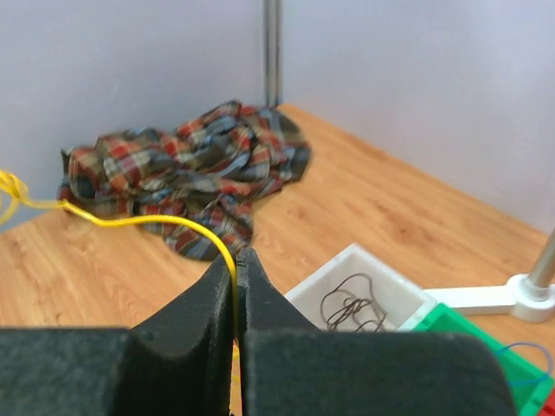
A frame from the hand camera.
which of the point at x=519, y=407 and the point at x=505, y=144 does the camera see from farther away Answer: The point at x=505, y=144
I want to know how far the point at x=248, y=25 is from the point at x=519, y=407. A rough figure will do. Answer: 30 inches
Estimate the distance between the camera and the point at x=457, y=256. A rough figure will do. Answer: 25 inches
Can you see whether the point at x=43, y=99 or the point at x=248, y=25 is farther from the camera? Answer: The point at x=248, y=25
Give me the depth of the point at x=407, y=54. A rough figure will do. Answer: 27 inches
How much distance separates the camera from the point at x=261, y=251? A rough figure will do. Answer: 25 inches
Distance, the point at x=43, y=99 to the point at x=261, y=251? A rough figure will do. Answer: 16 inches
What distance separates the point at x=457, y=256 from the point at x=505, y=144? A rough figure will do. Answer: 7 inches
